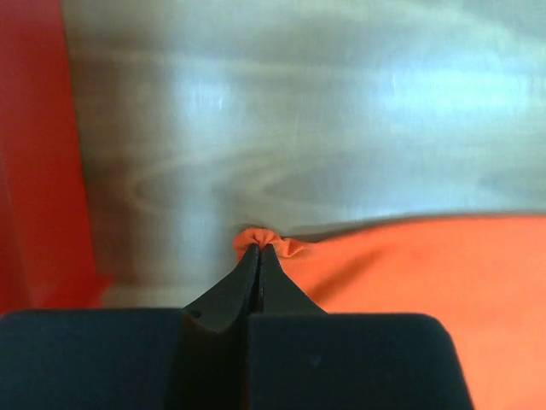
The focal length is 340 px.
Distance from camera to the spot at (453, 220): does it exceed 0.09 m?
yes

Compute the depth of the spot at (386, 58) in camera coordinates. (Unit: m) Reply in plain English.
From where the picture was taken, the spot at (386, 58) is about 0.129 m away.

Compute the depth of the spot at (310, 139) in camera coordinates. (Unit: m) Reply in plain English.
From the viewpoint of this photo, the spot at (310, 139) is 0.139 m away.

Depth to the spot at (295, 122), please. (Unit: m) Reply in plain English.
In camera coordinates, the spot at (295, 122) has a depth of 0.136 m.

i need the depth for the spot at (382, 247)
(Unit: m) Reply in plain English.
From the look of it, the spot at (382, 247) is 0.155 m from the camera.

